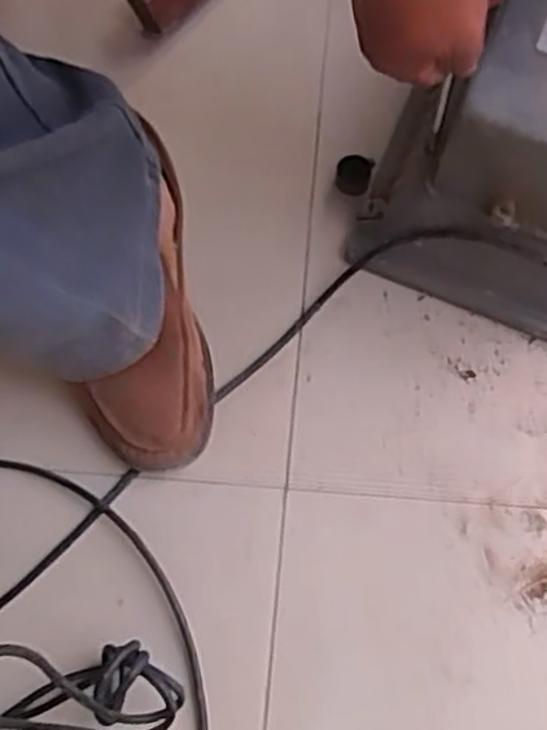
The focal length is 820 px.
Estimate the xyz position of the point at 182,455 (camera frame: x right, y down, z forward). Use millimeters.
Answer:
(-62, 64, 569)

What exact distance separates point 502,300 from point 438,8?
246 mm

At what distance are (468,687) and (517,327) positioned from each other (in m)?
0.27

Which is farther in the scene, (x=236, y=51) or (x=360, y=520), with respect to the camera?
(x=236, y=51)

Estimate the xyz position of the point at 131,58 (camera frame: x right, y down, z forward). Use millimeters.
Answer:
(-110, -240, 723)

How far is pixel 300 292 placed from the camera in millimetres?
640

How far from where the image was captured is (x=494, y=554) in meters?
0.56

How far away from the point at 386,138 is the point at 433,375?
195 millimetres

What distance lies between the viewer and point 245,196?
68.4cm

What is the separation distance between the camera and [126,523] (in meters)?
0.58

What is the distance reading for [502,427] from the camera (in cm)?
59.2

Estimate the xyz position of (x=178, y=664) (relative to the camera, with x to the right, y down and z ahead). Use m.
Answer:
(-0.066, 0.207, 0.552)

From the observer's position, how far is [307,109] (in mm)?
696

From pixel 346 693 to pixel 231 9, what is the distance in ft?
1.78

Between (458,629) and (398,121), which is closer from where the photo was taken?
(458,629)

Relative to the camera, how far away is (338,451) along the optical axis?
1.959ft

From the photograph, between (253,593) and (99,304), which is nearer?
(99,304)

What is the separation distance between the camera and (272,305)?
639 millimetres

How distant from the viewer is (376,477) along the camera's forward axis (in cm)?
58.6

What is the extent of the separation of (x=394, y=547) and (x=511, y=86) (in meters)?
0.31

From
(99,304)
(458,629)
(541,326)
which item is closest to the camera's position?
(99,304)

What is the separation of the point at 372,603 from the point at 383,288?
0.24 meters

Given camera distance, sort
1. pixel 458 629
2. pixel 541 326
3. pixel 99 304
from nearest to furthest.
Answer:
pixel 99 304 < pixel 458 629 < pixel 541 326
